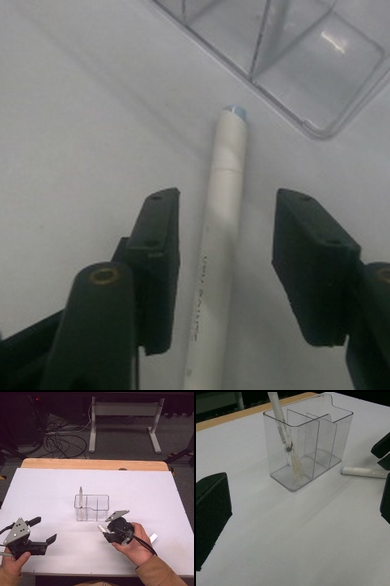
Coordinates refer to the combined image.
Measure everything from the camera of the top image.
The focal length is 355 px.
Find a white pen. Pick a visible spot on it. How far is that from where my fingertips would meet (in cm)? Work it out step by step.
Where the fingertips would meet: pixel (217, 215), depth ≈ 11.2 cm
White pen: pixel (220, 244), depth ≈ 12.4 cm
Ahead = object depth - fingertip depth = 12.4 - 11.2 = 1.2 cm
Right of the fingertips ≈ 0.2 cm
Down from the fingertips ≈ 1.1 cm
Total distance = √(ahead² + right² + down²) = √(1.2² + 0.2² + 1.1²) = 1.6 cm
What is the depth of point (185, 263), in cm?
13.3
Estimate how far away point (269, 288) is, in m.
0.130
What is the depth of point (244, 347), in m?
0.124
